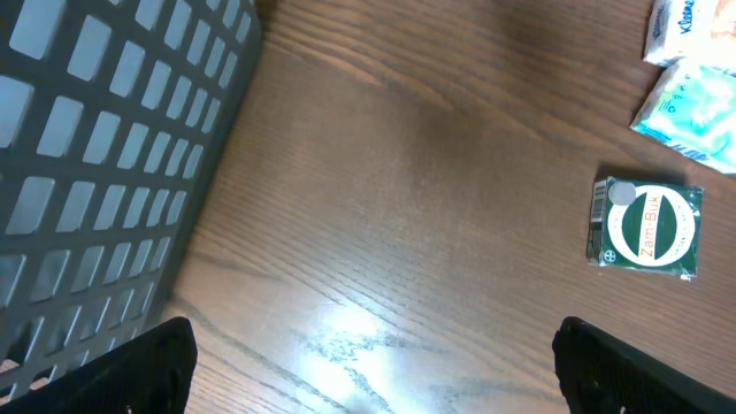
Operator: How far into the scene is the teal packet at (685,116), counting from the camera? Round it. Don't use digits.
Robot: Twenty-five centimetres
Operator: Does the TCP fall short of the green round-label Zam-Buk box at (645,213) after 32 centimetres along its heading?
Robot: No
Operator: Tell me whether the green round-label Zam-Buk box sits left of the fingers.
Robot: No
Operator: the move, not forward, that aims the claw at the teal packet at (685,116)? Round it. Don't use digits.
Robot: Right by twenty-two centimetres; up by two centimetres
